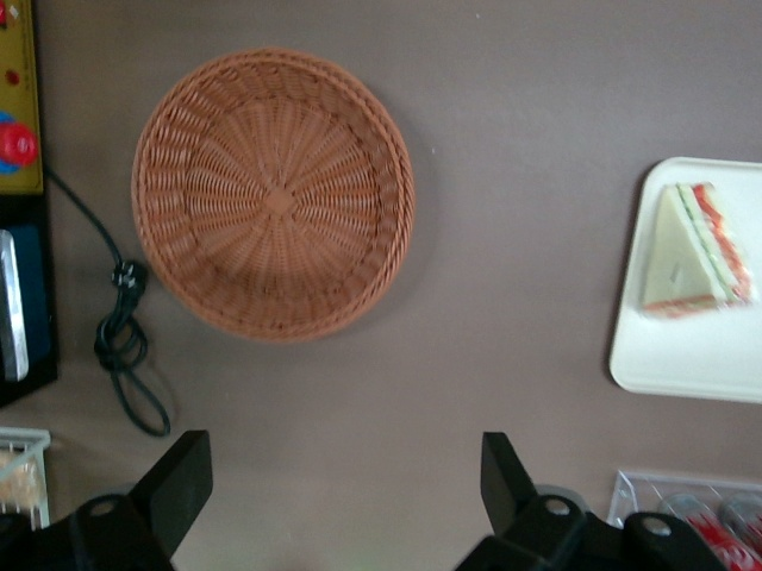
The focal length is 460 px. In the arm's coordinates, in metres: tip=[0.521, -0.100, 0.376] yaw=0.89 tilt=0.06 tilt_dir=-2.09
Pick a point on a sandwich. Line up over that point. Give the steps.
Sandwich: pixel (697, 250)
Going straight down, the gripper lands at: (389, 288)
Gap right in the picture ≈ 0.304 m
Gap up in the picture ≈ 0.039 m
Picture right, in the arm's axes = (cos(yaw), sin(yaw)) = (cos(0.89), sin(0.89)) = (0.629, 0.777)
Picture up, in the arm's axes = (-sin(yaw), cos(yaw)) = (-0.777, 0.629)
Move = gap right · picture right + gap up · picture up = 0.304 · (0.629, 0.777) + 0.039 · (-0.777, 0.629) = (0.161, 0.261) m
New position = tip + move = (0.521, -0.100) + (0.161, 0.261) = (0.682, 0.161) m
Length of the move = √(0.161² + 0.261²) = 0.307 m
Lined up already (within 0.02 m)? 0.307 ≥ 0.02, so no
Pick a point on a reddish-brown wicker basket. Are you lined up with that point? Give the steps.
Reddish-brown wicker basket: pixel (275, 198)
Going straight down, the gripper lands at: (389, 288)
Gap right in the picture ≈ -0.126 m
Gap up in the picture ≈ 0.094 m
Picture right, in the arm's axes = (cos(yaw), sin(yaw)) = (cos(0.89), sin(0.89)) = (0.629, 0.777)
Picture up, in the arm's axes = (-sin(yaw), cos(yaw)) = (-0.777, 0.629)
Move = gap right · picture right + gap up · picture up = -0.126 · (0.629, 0.777) + 0.094 · (-0.777, 0.629) = (-0.152, -0.039) m
New position = tip + move = (0.521, -0.100) + (-0.152, -0.039) = (0.369, -0.139) m
Length of the move = √((-0.152)² + (-0.039)²) = 0.157 m
Lined up (within 0.02 m)? 0.157 ≥ 0.02, so no
